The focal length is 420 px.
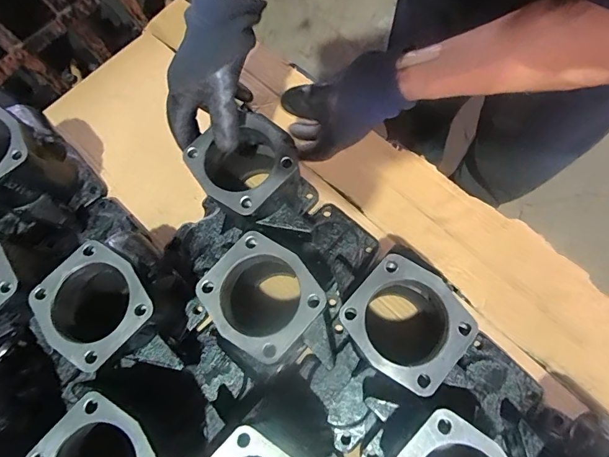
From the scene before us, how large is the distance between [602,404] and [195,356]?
0.435 m

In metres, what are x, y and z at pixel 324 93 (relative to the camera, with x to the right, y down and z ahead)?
(0.019, -0.128, 0.384)

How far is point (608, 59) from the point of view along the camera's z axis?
10.98 inches

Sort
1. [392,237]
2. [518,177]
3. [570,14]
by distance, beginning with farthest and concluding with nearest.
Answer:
[518,177]
[392,237]
[570,14]

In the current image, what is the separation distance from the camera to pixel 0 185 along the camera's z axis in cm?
44.2

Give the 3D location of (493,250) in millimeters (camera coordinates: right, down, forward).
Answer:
(232, 26, 503)

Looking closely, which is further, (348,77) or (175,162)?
(175,162)

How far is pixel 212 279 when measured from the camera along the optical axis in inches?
15.23

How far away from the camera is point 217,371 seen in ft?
1.544

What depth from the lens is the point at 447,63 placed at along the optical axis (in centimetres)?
34.1

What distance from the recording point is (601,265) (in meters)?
1.071

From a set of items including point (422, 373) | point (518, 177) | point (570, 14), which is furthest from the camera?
point (518, 177)

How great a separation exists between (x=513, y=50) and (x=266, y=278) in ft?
1.146

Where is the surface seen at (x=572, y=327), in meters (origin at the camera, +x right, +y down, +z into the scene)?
(0.305, 0.112, 0.468)

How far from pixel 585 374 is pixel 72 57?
1455mm

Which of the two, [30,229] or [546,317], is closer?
[546,317]

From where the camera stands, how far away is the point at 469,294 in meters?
0.483

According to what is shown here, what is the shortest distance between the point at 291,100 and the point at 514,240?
319 mm

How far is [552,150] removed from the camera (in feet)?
2.014

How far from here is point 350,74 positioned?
14.89 inches

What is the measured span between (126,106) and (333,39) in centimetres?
95.7

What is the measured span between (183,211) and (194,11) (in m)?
0.246

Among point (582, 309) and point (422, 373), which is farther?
point (582, 309)
